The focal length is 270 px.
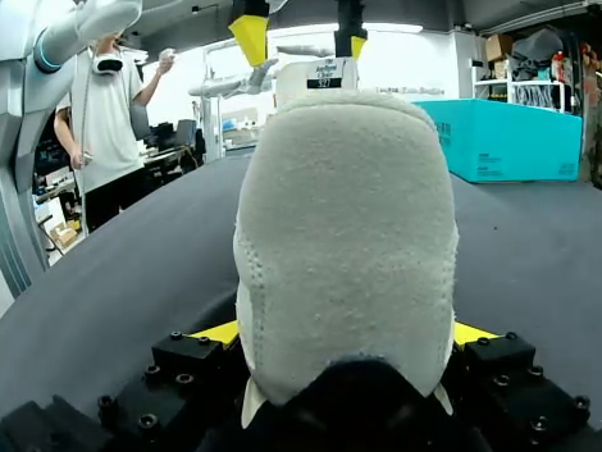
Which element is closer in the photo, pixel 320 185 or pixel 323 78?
pixel 320 185

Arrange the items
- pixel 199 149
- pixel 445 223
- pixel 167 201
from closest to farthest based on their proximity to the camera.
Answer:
pixel 445 223, pixel 167 201, pixel 199 149

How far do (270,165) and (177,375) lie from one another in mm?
72

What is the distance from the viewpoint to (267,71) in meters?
1.45

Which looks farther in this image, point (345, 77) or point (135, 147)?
point (135, 147)

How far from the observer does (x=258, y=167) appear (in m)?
0.07

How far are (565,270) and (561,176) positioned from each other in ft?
1.25

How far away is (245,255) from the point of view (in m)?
0.07

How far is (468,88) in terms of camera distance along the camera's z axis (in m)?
3.67

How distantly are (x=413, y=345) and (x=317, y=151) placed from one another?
0.06m

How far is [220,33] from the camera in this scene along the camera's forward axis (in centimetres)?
381.1

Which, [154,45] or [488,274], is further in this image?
[154,45]

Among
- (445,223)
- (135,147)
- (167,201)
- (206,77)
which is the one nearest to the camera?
(445,223)

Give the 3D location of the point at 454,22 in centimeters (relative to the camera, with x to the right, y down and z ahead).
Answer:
(260.0, -378.8, 327.0)

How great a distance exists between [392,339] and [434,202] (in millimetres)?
37

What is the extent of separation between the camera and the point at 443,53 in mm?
3583

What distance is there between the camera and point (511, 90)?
2.58 meters

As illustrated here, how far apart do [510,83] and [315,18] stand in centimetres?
336.5

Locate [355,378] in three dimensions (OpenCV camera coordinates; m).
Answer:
(0.012, 0.038, 0.058)

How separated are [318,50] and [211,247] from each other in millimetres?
1627

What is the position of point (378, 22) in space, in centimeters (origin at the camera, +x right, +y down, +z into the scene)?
(116.8, -352.5, 352.4)

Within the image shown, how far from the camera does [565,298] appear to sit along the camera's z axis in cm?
11.3

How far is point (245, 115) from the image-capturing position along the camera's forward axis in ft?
14.13
